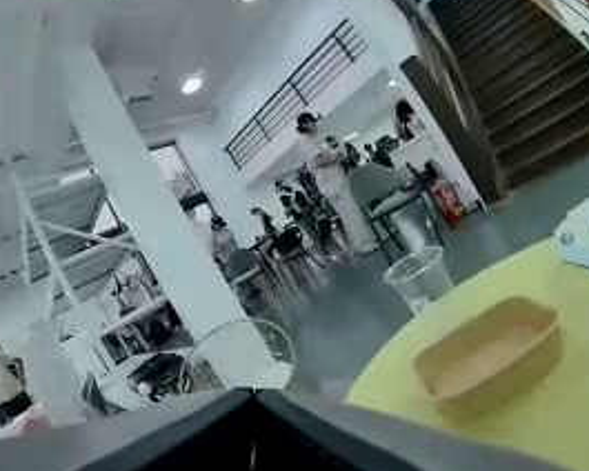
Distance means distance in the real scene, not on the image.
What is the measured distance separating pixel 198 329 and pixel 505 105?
3217 millimetres

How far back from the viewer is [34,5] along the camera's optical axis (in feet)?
4.112

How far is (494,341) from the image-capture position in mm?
400

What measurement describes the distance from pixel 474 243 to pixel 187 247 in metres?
1.768

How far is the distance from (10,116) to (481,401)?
3.203m

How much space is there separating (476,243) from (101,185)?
2.470 m

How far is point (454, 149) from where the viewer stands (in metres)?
2.423

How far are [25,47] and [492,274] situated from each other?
8.845 ft

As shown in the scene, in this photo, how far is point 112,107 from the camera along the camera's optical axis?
5.642ft

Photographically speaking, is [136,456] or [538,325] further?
[538,325]

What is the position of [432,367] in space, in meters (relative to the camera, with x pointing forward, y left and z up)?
(0.403, -0.176, -0.167)

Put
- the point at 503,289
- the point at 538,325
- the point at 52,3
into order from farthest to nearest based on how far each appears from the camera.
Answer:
the point at 52,3 → the point at 503,289 → the point at 538,325

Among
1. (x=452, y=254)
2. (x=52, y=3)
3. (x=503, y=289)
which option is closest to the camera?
(x=503, y=289)

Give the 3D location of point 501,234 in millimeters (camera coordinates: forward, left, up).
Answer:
(1937, -1277, 0)

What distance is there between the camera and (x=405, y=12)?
12.492ft

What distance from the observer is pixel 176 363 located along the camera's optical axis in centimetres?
170.3

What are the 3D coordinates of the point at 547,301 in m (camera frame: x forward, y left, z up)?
(0.411, -0.350, -0.091)

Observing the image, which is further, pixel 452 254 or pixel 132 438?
pixel 452 254

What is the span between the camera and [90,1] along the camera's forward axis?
1421 millimetres

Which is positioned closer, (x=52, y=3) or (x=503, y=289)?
(x=503, y=289)

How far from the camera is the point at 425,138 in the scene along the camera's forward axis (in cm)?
266.2

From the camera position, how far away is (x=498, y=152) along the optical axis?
2.634 meters

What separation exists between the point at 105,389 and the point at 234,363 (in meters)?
1.225
